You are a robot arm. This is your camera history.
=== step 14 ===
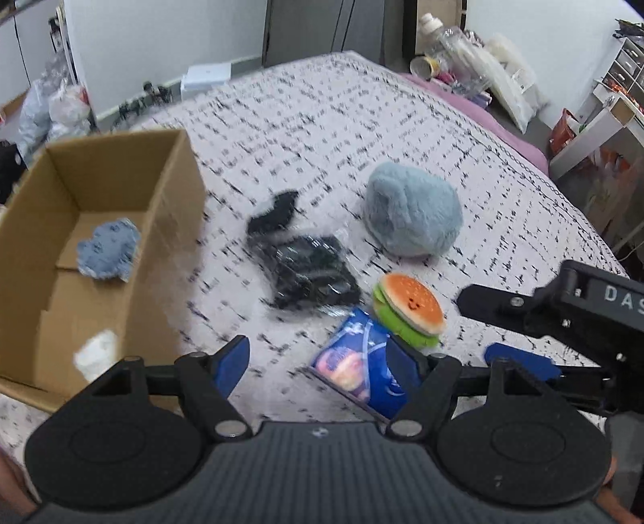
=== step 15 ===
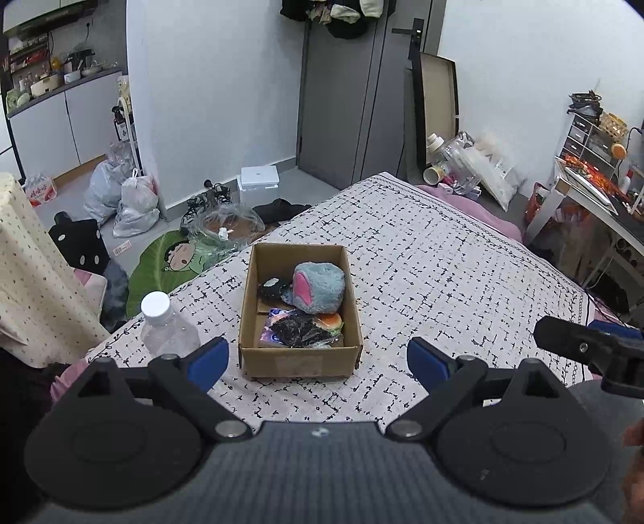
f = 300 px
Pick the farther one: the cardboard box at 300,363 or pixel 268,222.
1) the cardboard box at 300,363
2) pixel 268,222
2
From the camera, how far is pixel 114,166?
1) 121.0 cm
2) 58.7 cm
1
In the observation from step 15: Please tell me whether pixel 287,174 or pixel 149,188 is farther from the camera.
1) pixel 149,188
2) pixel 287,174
2
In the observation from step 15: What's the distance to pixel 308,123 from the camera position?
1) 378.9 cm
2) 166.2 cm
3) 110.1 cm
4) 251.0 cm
2
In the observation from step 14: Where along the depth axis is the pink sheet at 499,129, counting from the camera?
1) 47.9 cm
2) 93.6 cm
1
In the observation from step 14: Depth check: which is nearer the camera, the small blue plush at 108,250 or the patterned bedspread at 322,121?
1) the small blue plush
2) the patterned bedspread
1
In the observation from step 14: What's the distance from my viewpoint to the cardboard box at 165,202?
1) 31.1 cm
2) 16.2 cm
2
